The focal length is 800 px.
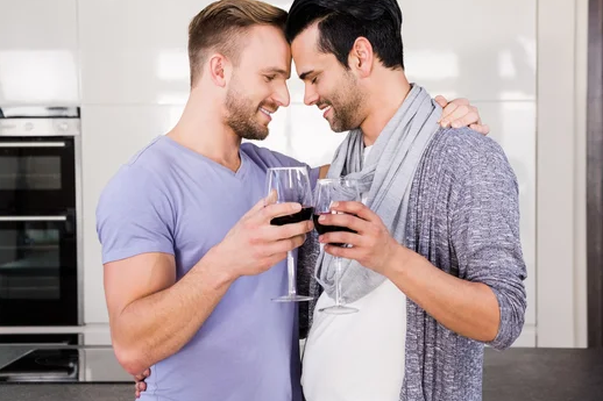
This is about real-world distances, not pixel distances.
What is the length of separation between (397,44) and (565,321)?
2.10 meters

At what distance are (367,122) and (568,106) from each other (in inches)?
75.2

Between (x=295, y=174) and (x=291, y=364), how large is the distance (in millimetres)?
536

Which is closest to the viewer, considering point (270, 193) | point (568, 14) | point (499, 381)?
point (270, 193)

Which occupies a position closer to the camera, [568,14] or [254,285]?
[254,285]

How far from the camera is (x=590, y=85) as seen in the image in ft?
11.3

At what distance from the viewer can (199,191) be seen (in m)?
1.64

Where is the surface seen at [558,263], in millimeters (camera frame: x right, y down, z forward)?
(1107, 271, 3424)

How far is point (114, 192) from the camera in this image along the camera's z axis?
5.01 feet

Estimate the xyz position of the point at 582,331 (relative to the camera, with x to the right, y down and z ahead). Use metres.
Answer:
(1.22, 0.57, 3.45)

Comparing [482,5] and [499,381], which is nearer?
[499,381]

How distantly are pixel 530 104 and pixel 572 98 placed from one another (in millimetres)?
178

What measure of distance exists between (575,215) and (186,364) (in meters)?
2.34

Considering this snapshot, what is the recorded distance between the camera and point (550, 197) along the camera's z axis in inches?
135

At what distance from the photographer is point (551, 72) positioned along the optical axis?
3.41 meters

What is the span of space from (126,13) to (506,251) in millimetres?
2545

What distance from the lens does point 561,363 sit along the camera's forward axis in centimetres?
220

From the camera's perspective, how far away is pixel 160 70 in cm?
352

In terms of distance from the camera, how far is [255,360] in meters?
1.62

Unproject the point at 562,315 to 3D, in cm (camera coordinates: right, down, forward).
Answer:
(113, 50, 343)

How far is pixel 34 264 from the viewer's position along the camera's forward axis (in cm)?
359

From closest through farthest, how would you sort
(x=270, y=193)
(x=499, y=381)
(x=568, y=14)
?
(x=270, y=193), (x=499, y=381), (x=568, y=14)
